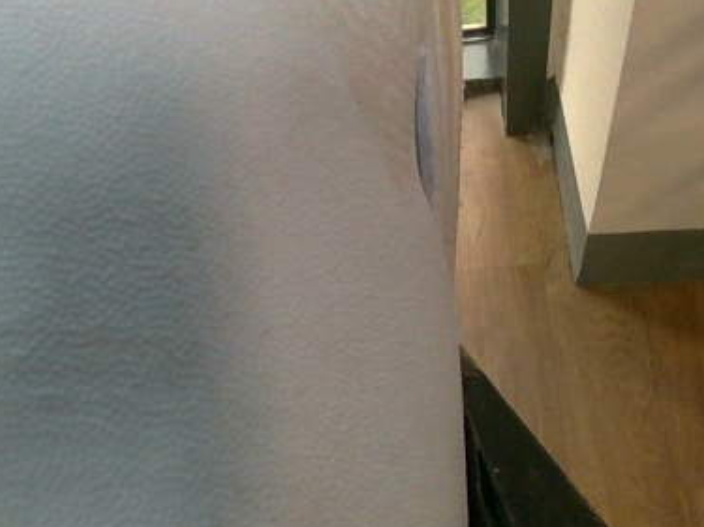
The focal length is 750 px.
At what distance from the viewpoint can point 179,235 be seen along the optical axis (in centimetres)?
5.9

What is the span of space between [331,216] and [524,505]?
0.106 ft

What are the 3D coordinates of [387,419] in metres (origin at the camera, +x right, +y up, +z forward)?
(0.003, -0.013, 0.066)

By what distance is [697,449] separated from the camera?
0.703 metres

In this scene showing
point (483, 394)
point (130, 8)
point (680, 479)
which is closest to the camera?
point (130, 8)

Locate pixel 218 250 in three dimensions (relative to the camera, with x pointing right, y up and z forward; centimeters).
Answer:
(-1.1, 0.1, 6.1)

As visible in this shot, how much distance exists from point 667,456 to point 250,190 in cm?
73.3

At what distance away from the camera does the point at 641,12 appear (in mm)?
538

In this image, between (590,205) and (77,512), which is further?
(590,205)

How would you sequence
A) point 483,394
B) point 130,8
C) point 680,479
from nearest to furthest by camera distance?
point 130,8 < point 483,394 < point 680,479

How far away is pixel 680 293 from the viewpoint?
788 millimetres

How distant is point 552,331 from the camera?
2.574 ft

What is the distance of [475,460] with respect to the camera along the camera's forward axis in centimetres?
7.5

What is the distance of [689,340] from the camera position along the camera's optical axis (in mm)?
758

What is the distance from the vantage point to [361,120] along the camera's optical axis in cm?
6.5

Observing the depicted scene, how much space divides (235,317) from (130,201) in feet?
0.041

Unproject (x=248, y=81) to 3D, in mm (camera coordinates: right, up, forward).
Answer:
(-8, 15, 59)

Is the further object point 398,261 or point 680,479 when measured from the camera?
point 680,479

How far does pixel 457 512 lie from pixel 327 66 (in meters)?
0.044

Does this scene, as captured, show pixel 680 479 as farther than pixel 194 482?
Yes

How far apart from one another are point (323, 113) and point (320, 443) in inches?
1.08

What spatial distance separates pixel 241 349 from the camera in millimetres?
61
